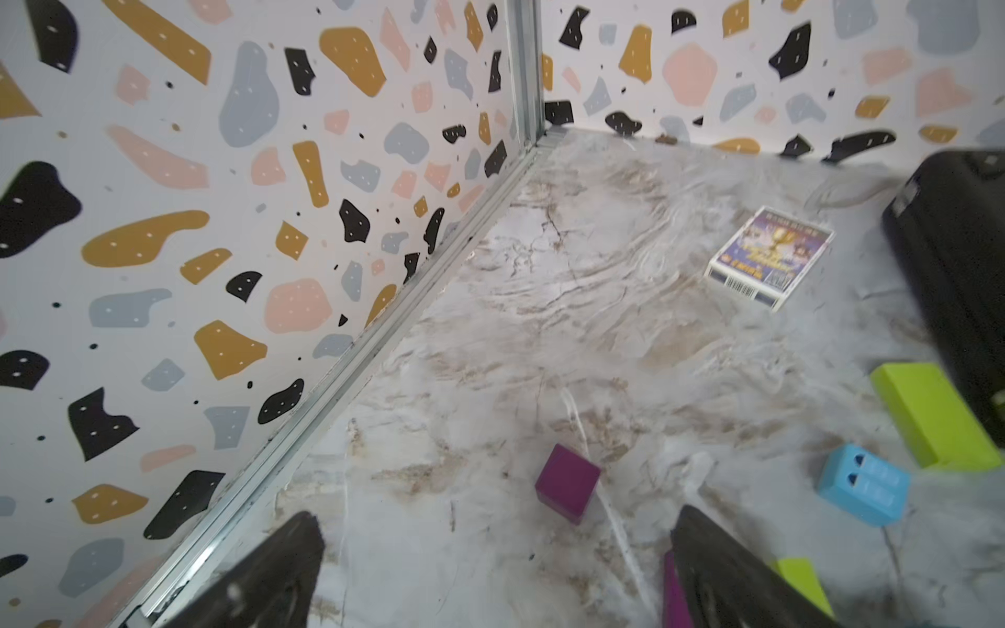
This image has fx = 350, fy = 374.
**Question:** Horizontal direction for moving the blue block @ (864, 489) to the purple cube @ (568, 484)? (left/right)
**Answer:** left

**Question:** At a 0.06 meters opening, is the purple cube @ (568, 484) too wide for the gripper fingers? (Y/N)
**Answer:** N

